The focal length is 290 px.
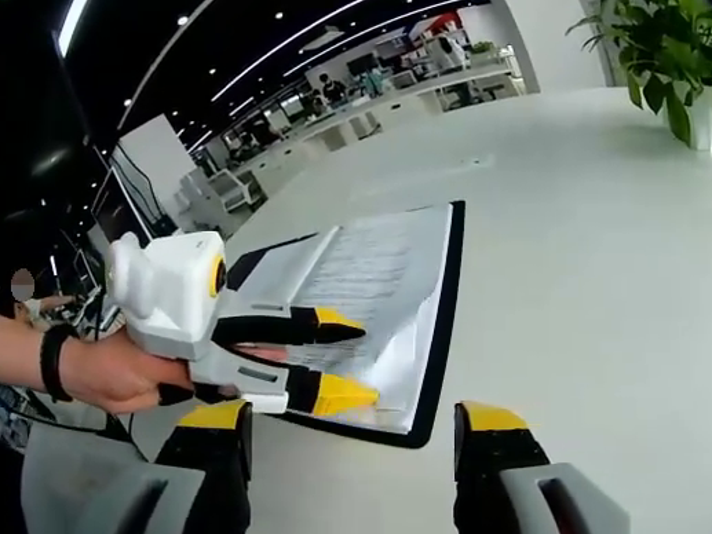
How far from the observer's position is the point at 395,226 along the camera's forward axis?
1.268ft

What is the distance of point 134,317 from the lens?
0.13m

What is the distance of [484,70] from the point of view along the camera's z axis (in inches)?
78.27

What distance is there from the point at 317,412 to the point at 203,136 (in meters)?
5.89

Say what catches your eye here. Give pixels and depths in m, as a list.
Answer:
- folder (442, 303): 0.253 m

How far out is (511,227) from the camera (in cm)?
29.0

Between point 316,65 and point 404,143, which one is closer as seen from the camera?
point 404,143

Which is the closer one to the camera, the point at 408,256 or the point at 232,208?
the point at 408,256

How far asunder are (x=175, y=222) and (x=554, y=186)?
15.023 feet

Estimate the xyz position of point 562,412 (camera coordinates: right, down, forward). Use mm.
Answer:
(131, 88, 131)

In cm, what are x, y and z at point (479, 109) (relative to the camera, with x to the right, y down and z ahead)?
(40.1, -51.2, 78.0)

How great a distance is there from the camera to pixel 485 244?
29.0cm

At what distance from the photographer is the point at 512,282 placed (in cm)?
23.3

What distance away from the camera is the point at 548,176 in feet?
1.08

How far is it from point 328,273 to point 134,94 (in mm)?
4303

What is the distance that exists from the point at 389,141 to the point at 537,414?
34.62 inches

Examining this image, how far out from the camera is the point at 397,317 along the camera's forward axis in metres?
0.25

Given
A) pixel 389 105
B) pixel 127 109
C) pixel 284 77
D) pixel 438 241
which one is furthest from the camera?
pixel 284 77
